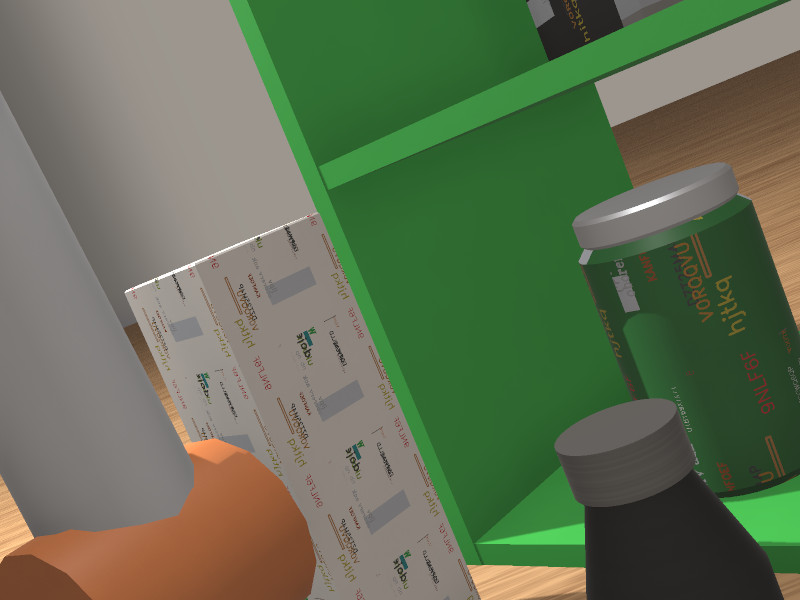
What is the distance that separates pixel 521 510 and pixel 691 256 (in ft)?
0.61

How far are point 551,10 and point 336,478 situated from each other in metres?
0.32

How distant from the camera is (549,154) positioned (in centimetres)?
62.8

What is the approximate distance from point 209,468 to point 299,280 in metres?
0.09

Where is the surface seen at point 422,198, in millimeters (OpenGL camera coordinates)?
(13, 57, -541)

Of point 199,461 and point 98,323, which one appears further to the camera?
point 199,461

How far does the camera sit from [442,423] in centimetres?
52.0

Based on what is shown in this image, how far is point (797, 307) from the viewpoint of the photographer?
0.74 metres

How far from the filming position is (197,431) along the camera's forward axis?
1.429ft

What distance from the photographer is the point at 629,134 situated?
3.72 metres

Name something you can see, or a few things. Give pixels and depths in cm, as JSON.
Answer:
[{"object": "jar", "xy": [700, 321], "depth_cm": 43.1}]

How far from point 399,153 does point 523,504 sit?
21.7cm

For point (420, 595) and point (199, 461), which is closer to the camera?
point (199, 461)

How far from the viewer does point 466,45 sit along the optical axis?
59.1cm

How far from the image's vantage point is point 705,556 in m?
0.21

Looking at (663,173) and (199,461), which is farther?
(663,173)

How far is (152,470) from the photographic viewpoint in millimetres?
349

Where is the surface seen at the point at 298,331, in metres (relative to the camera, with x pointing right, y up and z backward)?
(-0.043, -0.013, -0.410)
